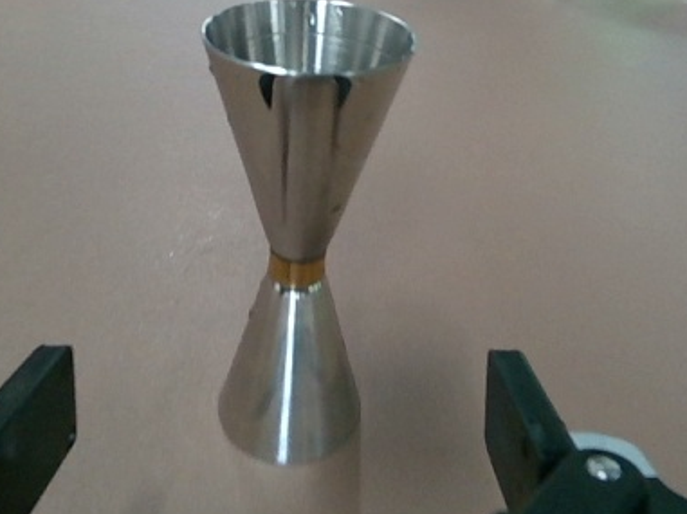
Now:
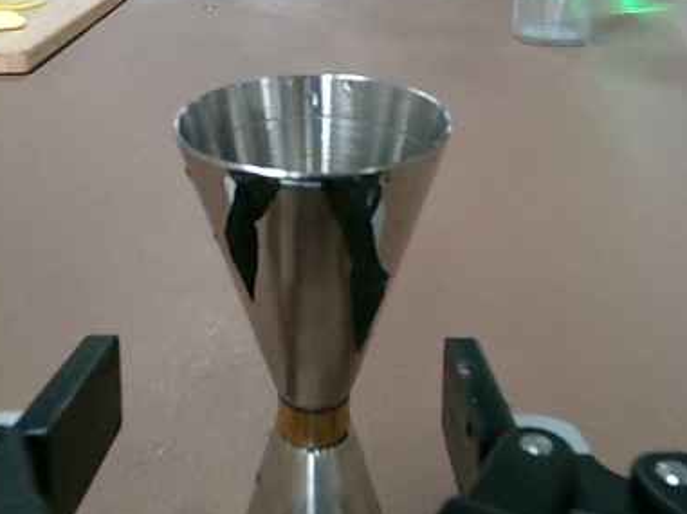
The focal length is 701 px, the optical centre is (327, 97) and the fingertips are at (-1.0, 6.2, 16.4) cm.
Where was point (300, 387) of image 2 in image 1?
[288, 241]
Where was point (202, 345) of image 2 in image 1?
[206, 225]
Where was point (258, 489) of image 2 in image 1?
[250, 322]
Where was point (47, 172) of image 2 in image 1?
[69, 73]
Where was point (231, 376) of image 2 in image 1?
[230, 250]
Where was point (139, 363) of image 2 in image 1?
[153, 235]
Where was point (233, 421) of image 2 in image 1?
[230, 284]
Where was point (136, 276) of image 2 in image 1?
[150, 167]
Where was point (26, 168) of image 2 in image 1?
[49, 68]
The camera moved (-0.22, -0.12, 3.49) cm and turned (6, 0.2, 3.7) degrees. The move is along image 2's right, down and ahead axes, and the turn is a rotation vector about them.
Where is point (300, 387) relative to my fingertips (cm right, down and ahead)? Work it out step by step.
Same point in image 1: (288, 241)
Lens distortion: small
Corrected for the turn = (288, 241) rotated by (-6, -0.2, -3.7) degrees = (296, 322)
Disparity in y = 322 - 387 = -65 px
Pixels from centre = 322 - 97 = 225 px
Depth = (focal length · move down - pixels from centre · move ahead) / disparity = (701 · (-0.12) - 225 · 3.49) / (-65) = (-84.12 - 785.25) / (-65) = -869.37 / (-65) = 13.4 cm
Right of the camera = (x - centre x) · depth / focal length = (300 - 327) · 13.4 / 701 = -0.5 cm
Down from the camera = (y - centre y) · depth / focal length = (387 - 97) · 13.4 / 701 = 5.5 cm
From the fingertips = (right, down, depth) - fingertips = (-0.5, 5.5, 13.4) - (-1.0, 6.2, 16.4) = (0.5, -0.7, -3.0) cm
Would closing now pinch that exact spot? maybe
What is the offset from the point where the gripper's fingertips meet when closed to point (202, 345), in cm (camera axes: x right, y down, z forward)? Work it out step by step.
Same point in image 1: (206, 225)
Lens distortion: small
Corrected for the turn = (206, 225) rotated by (-6, -0.2, -3.7) degrees = (211, 311)
Disparity in y = 311 - 345 = -34 px
Pixels from centre = 311 - 97 = 214 px
Depth = (focal length · move down - pixels from centre · move ahead) / disparity = (701 · (-0.12) - 214 · 3.49) / (-34) = (-84.12 - 746.86) / (-34) = -830.98 / (-34) = 24.4 cm
Right of the camera = (x - centre x) · depth / focal length = (202 - 327) · 24.4 / 701 = -4.4 cm
Down from the camera = (y - centre y) · depth / focal length = (345 - 97) · 24.4 / 701 = 8.6 cm
From the fingertips = (right, down, depth) - fingertips = (-4.4, 8.6, 24.4) - (-1.0, 6.2, 16.4) = (-3.4, 2.4, 8.0) cm
Would closing now pinch that exact spot? no
